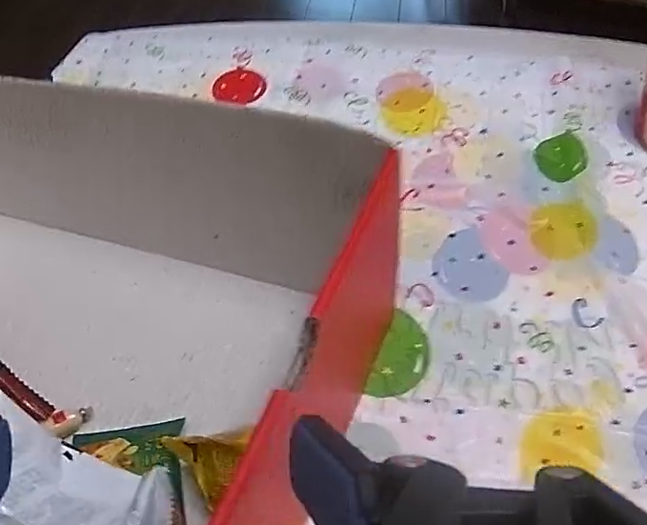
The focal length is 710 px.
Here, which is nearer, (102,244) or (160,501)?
(160,501)

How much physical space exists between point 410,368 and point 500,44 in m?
0.309

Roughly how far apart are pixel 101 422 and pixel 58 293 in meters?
0.093

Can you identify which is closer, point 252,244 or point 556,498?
point 556,498

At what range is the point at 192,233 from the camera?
37.2 cm

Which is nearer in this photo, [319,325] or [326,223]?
[319,325]

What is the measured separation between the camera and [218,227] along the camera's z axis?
36.1cm

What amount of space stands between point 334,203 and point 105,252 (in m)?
0.155

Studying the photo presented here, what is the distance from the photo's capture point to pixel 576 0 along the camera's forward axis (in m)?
1.969

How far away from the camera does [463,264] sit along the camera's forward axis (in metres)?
0.385

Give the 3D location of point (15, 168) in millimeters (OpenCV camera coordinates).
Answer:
(-178, -56, 386)

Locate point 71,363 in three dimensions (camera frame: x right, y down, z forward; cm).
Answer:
(-12.8, 5.3, 34.8)

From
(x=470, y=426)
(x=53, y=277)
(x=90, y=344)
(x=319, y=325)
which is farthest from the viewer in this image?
(x=53, y=277)

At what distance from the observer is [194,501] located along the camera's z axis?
11.47 inches

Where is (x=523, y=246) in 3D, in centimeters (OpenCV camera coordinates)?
(11.4, -0.9, 39.1)

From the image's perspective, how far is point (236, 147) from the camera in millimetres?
320

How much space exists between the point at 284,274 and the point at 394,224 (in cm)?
8.5

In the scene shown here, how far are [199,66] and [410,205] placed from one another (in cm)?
22.1

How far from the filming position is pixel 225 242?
14.48 inches

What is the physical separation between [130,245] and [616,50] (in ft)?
1.335

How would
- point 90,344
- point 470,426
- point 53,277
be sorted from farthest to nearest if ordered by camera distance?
point 53,277, point 90,344, point 470,426

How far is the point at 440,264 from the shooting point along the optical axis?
0.386 meters

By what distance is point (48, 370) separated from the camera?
1.130 ft
